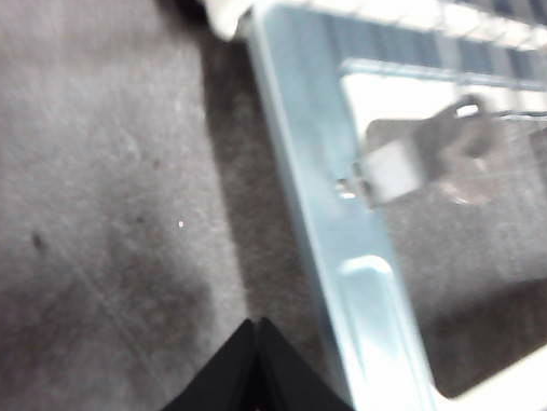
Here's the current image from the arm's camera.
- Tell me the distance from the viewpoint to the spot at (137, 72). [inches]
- Roughly 6.3 in.
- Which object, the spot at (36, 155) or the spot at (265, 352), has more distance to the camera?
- Looks like the spot at (36, 155).
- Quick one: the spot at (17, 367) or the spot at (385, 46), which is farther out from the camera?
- The spot at (385, 46) is farther.
